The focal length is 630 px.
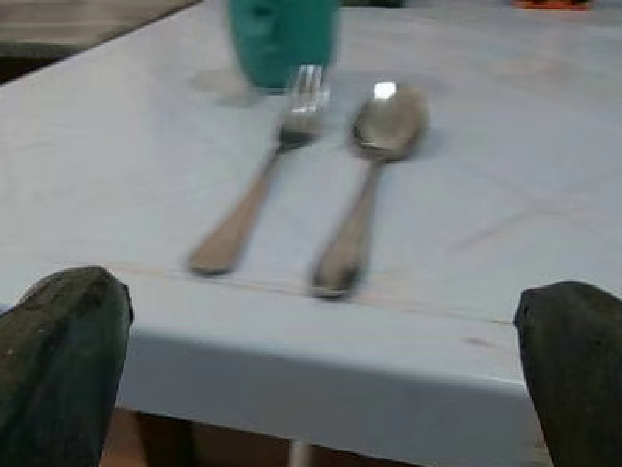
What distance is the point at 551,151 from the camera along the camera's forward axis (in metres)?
0.34

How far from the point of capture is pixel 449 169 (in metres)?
0.31

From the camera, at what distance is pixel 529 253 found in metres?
0.24

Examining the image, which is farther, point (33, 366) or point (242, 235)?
point (242, 235)

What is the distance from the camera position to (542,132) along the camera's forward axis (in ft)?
1.18

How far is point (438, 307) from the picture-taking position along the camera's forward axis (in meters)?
0.21

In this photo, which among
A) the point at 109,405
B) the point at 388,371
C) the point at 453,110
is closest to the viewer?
the point at 109,405

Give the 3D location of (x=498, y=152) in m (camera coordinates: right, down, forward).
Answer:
(0.097, -0.041, 0.333)

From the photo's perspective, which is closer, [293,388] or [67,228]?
[293,388]

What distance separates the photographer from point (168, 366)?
0.20 metres

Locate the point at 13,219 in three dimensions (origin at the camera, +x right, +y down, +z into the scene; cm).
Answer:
(-12.8, -0.6, 26.6)

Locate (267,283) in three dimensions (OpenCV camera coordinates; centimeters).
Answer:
(-1.6, 1.8, 22.4)

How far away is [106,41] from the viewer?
2.009 ft

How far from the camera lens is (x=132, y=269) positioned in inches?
9.12

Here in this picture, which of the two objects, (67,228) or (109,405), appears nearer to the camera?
(109,405)

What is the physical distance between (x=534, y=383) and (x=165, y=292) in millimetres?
149

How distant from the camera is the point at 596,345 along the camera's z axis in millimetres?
80

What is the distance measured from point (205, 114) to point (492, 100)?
183 mm

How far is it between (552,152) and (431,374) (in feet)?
0.63

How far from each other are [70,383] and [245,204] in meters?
0.20

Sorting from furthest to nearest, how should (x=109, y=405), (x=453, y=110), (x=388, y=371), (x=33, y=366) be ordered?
(x=453, y=110)
(x=388, y=371)
(x=109, y=405)
(x=33, y=366)

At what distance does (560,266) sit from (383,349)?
86 mm

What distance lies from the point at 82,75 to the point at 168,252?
0.29 m
